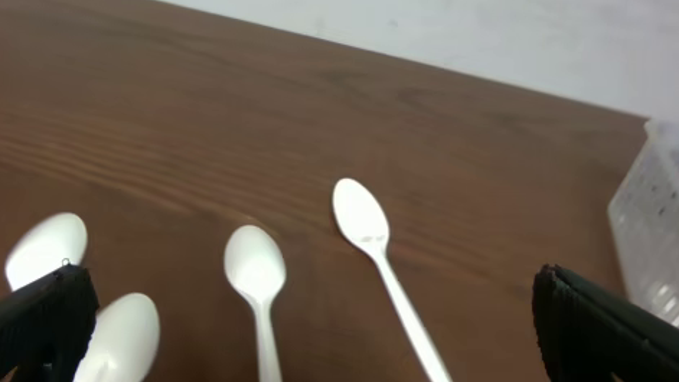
Along the gripper's axis, how far is the white plastic utensil at (361, 221) ahead of the jaws, in inches? About 7.8 inches
